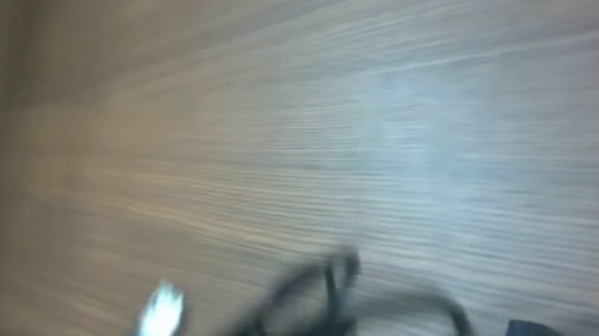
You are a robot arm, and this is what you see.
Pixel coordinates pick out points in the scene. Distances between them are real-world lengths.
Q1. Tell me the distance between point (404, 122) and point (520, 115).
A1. 5.5cm

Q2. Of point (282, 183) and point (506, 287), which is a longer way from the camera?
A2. point (282, 183)

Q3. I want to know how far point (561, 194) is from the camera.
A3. 22.3cm

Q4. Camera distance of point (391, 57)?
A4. 28.7cm

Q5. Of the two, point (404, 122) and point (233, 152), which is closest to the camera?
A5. point (404, 122)

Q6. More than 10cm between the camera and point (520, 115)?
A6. yes

